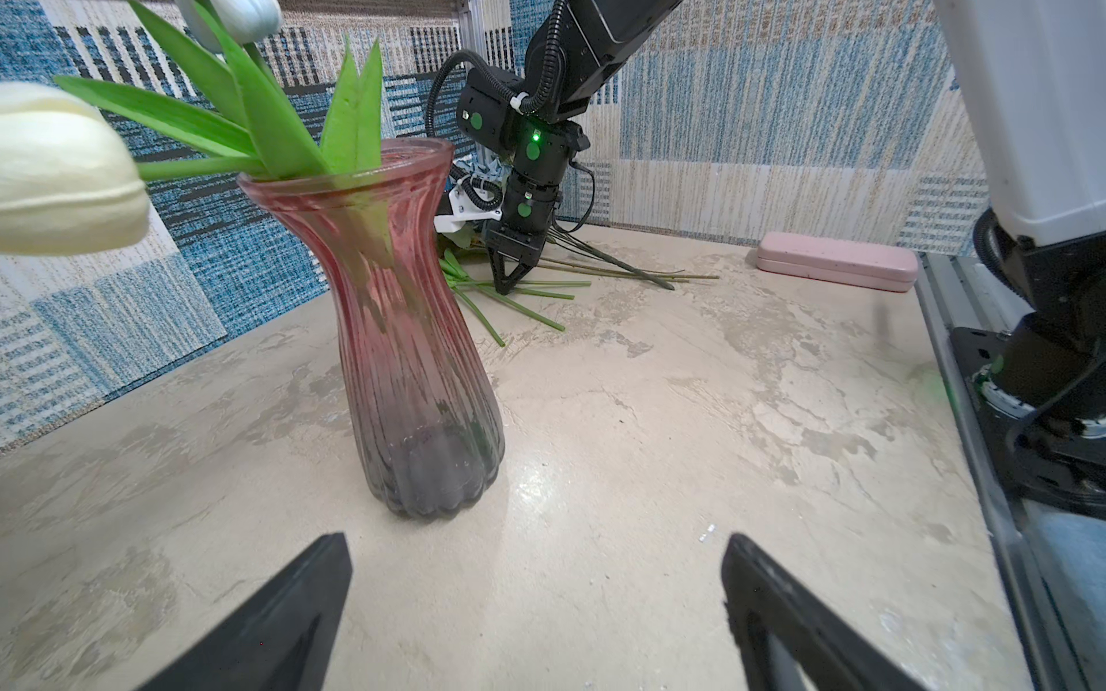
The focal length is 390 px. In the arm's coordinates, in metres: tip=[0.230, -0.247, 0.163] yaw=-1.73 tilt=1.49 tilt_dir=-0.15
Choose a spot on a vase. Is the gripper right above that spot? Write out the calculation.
Vase: pixel (412, 359)
Spot straight below the gripper: below the image
Offset right in the image ≈ -0.067 m
Offset up in the image ≈ 0.127 m
Image right, in the arm's axes = (cos(yaw), sin(yaw)) = (cos(-1.73), sin(-1.73)) = (-0.159, -0.987)
Image up, in the arm's axes = (-sin(yaw), cos(yaw)) = (0.987, -0.159)
Move = offset right × image right + offset up × image up = -0.067 × (-0.159, -0.987) + 0.127 × (0.987, -0.159) = (0.136, 0.046) m
New position = tip + move = (0.230, -0.247) + (0.136, 0.046) = (0.366, -0.201) m
Length of the move = √(0.136² + 0.046²) = 0.144 m
Lined up (within 0.02 m)? 0.144 ≥ 0.02, so no
